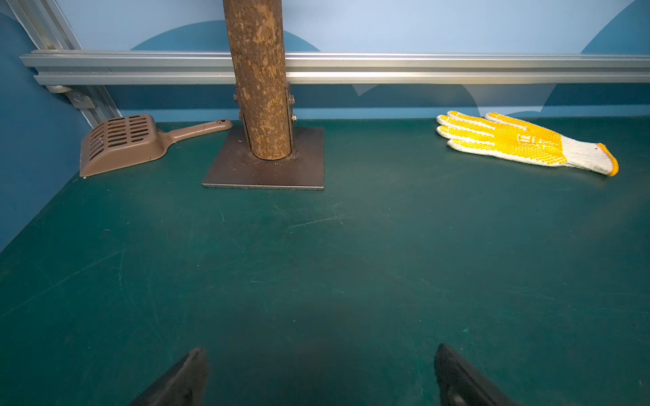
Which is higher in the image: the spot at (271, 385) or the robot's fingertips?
the robot's fingertips
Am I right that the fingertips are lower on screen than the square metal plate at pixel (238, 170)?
yes
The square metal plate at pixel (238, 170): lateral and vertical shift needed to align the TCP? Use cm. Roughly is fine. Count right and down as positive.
[-10, 0]
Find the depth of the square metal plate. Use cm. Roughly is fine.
28
